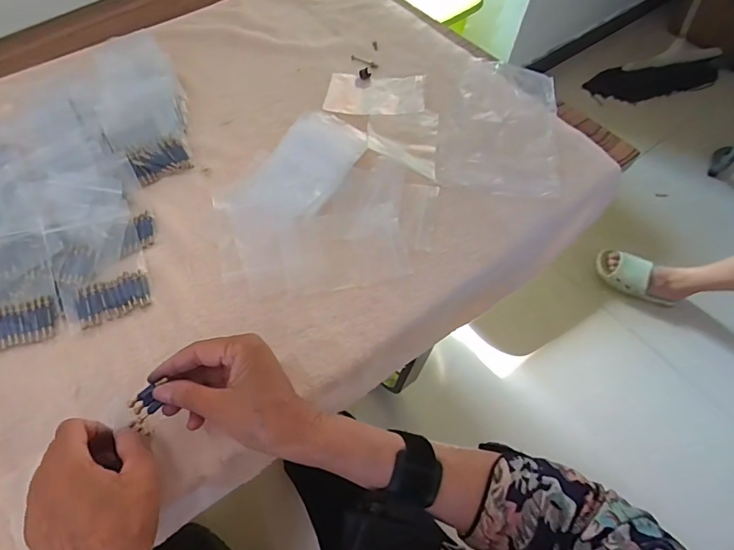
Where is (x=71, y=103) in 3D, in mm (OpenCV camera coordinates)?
(-347, -202, 506)

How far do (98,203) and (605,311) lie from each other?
130.1 centimetres

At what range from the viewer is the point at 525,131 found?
1.762 ft

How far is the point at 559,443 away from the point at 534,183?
1.108 meters

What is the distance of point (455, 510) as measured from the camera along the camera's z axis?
1.142ft

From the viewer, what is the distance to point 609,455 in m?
1.449

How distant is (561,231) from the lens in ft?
1.666

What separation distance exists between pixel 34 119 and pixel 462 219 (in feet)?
1.674

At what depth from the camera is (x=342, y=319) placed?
1.373 ft

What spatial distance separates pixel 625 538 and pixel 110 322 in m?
0.434

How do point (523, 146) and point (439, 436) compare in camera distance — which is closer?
point (523, 146)

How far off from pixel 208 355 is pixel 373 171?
261 millimetres

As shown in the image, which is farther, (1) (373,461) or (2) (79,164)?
(2) (79,164)

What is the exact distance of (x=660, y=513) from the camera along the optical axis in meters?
1.498

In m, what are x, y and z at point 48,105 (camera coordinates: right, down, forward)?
(-0.385, -0.205, 0.520)

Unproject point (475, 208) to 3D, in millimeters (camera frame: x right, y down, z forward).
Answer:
(110, -69, 482)

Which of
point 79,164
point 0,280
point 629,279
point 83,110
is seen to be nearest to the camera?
point 0,280

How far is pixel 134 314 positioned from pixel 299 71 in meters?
0.375

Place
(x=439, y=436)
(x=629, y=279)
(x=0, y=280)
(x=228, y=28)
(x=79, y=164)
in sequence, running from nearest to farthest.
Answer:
(x=0, y=280), (x=79, y=164), (x=228, y=28), (x=439, y=436), (x=629, y=279)

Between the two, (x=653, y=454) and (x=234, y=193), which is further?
(x=653, y=454)

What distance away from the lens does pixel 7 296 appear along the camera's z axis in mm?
397

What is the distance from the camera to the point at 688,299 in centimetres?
139.6

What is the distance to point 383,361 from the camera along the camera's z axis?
0.437 metres
